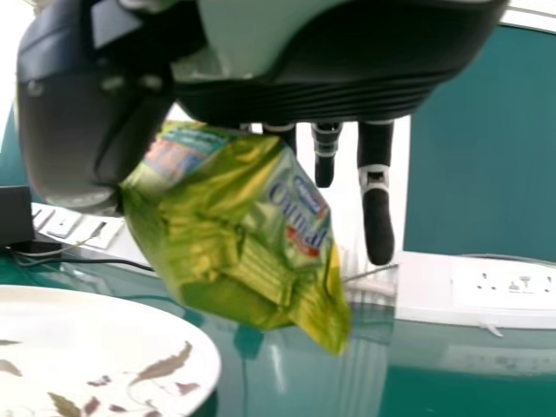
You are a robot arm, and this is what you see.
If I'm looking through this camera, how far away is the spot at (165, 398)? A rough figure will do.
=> The spot at (165, 398) is at a depth of 169 mm.
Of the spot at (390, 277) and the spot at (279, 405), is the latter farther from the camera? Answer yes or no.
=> no
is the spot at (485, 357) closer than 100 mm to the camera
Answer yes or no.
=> no
